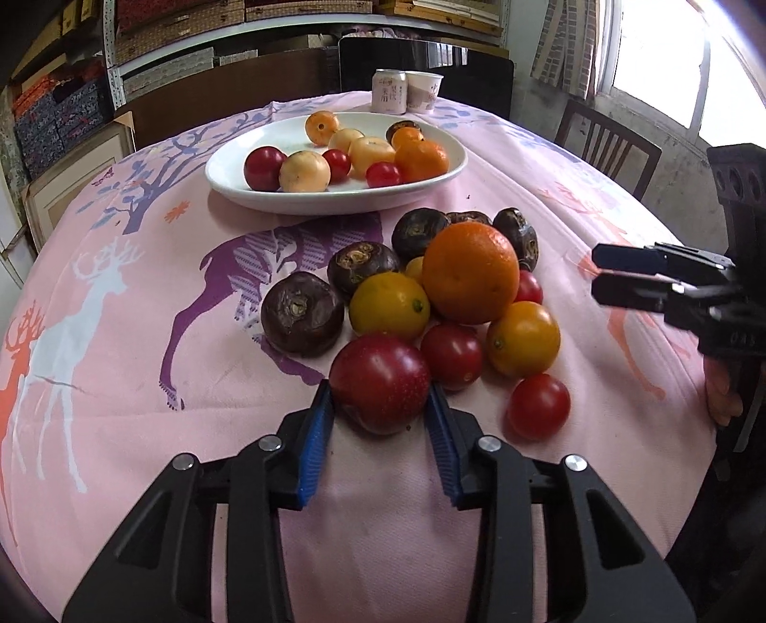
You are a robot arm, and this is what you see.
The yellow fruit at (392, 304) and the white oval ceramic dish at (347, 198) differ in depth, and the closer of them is the yellow fruit.
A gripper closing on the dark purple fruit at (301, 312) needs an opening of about 42 millimeters.
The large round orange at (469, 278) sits 110 millimeters from the camera.
